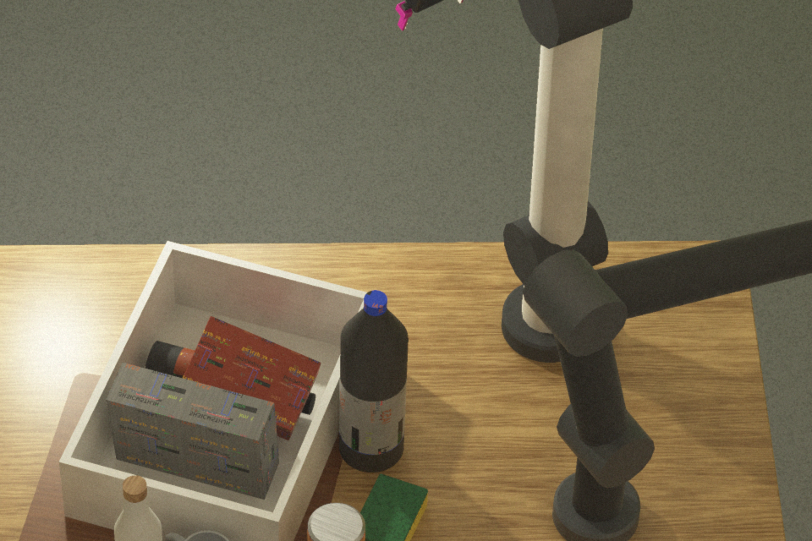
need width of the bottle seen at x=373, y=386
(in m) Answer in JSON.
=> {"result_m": 0.09}
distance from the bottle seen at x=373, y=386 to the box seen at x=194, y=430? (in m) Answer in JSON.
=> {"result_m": 0.24}
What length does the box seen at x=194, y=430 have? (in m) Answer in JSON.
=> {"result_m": 0.23}
